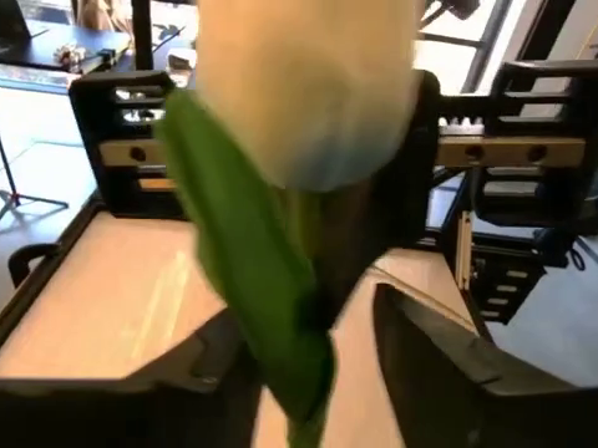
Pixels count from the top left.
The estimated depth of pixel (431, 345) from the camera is 7.0 cm.
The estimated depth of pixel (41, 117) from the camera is 307.1 cm.
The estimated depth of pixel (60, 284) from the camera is 63.8 cm.
